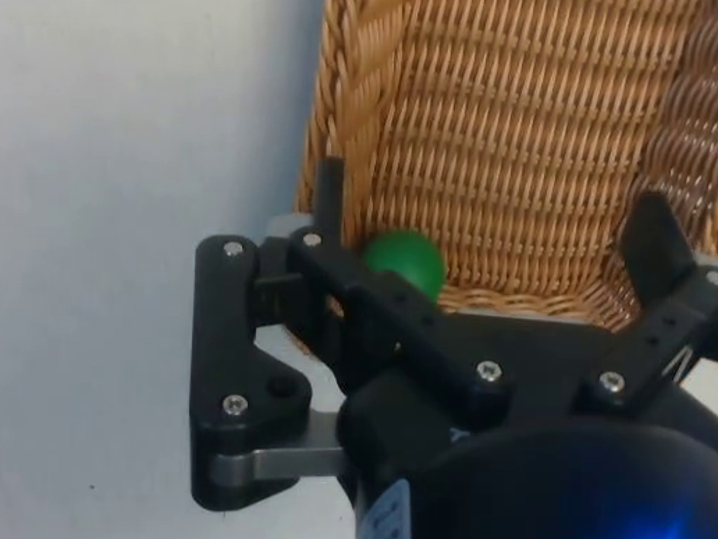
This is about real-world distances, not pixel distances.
**how far between the point at (x=156, y=29) and the point at (x=148, y=451)
Reply in plain English.**
Approximately 25.7cm.

**Is it the case that the point at (x=358, y=194) lies farther from the camera than the point at (x=43, y=447)?**
No

**The point at (x=110, y=362) is further than the point at (x=156, y=29) by how much? Reply in plain English.**
Around 9.2cm, I think.

**Could you work out the distance between the point at (x=358, y=194) and the point at (x=110, y=362)? Reply in plain English.**
They're about 18.6cm apart.

**Which lies at the greater depth: the point at (x=331, y=117) or the point at (x=192, y=137)? Reply in plain English.**
The point at (x=192, y=137) is farther.

**How far back from the lens is the point at (x=148, y=451)? Reply in plain English.**
Somewhere near 52.2cm.

**If you stretched a string from the point at (x=192, y=137) straight to the point at (x=331, y=117), how long would it be? Reply in plain English.**
Estimated: 9.8cm.

